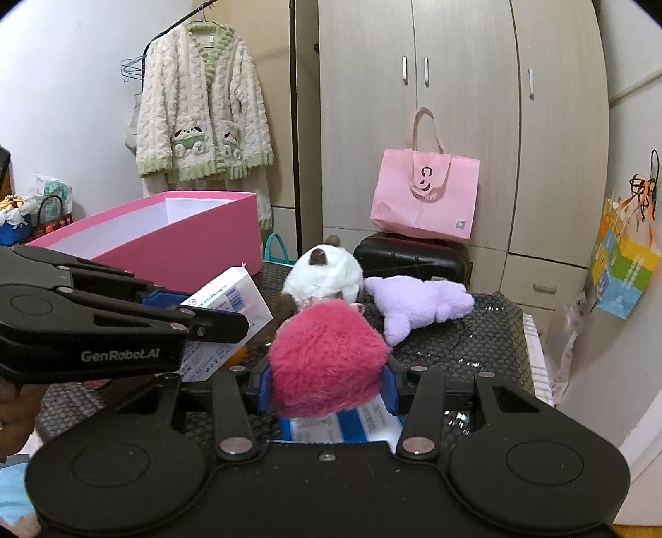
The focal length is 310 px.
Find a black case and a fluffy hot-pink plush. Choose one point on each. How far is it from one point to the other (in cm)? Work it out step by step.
Black case: pixel (382, 255), depth ≈ 90.5 cm
Fluffy hot-pink plush: pixel (327, 357), depth ≈ 11.9 cm
Difference across the image ≈ 20.8 cm
Depth difference = 90.5 − 11.9 = 78.6 cm
Total distance = √(difference across the image² + depth difference²) = √(20.8² + 78.6²) = 81.3 cm
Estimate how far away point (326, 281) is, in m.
0.290
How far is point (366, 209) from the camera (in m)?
1.087
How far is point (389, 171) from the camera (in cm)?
91.7
